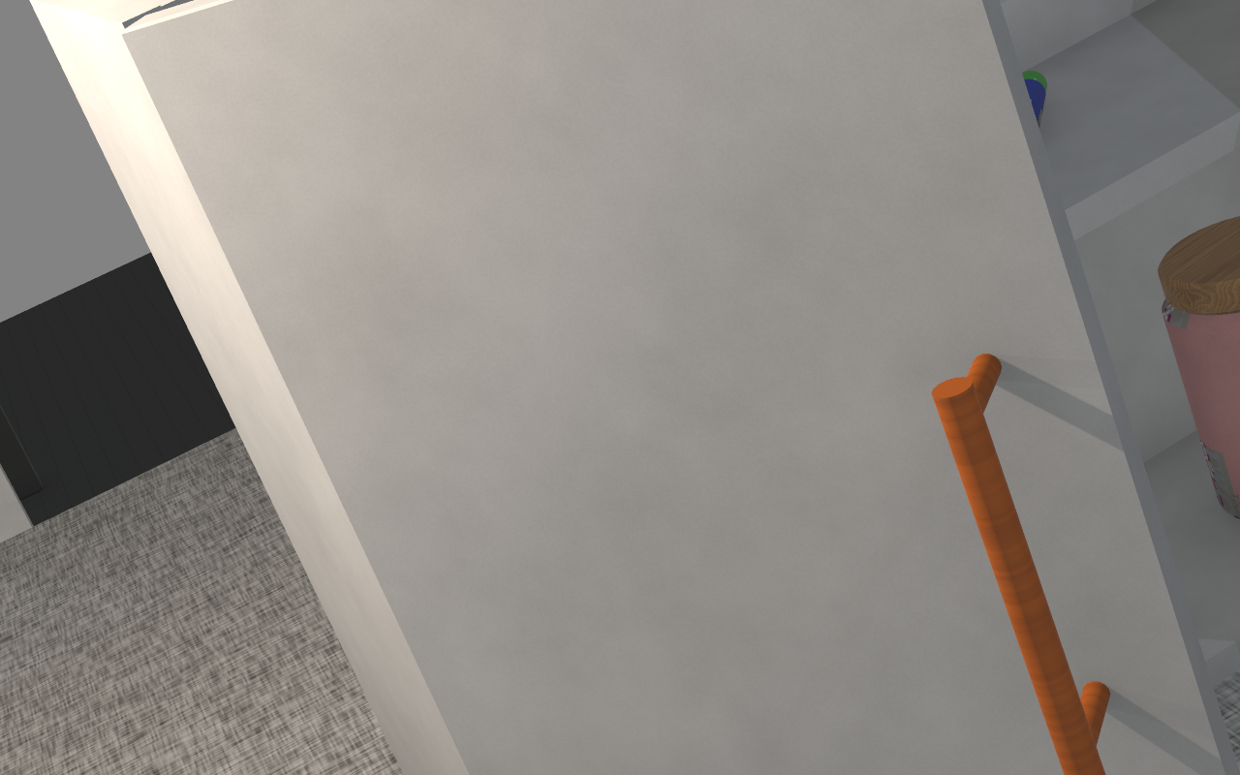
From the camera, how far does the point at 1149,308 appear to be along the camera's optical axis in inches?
40.36

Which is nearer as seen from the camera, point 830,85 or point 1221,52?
point 830,85

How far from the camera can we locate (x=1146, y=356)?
1.03 m

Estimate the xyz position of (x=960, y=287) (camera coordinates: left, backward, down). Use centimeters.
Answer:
(-9.1, -58.6, -2.7)

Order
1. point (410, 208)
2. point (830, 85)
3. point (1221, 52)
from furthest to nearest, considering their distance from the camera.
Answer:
point (1221, 52)
point (410, 208)
point (830, 85)

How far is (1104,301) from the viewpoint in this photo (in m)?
1.01

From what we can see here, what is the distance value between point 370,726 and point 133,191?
16.07 inches

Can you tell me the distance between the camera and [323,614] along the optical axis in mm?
1257

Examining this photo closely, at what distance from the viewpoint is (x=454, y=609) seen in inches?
27.73

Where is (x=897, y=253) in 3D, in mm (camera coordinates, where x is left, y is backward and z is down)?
(-74, -588, -36)

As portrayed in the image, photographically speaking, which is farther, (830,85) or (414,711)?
(414,711)

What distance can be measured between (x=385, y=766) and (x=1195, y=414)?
0.42 meters

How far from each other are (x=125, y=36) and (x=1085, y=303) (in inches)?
11.21

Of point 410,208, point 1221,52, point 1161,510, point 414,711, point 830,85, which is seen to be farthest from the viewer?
point 1161,510

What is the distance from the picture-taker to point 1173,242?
3.357ft

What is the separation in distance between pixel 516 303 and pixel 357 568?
0.518 ft

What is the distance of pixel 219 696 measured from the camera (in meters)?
1.21

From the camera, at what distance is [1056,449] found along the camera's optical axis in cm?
60.0

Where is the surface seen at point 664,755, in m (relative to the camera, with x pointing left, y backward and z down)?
(-0.014, -0.704, 0.117)

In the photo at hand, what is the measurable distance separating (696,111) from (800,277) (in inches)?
2.13

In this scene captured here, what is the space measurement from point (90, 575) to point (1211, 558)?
2.569 ft

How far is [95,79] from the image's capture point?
74.4cm

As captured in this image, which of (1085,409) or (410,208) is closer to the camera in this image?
(1085,409)
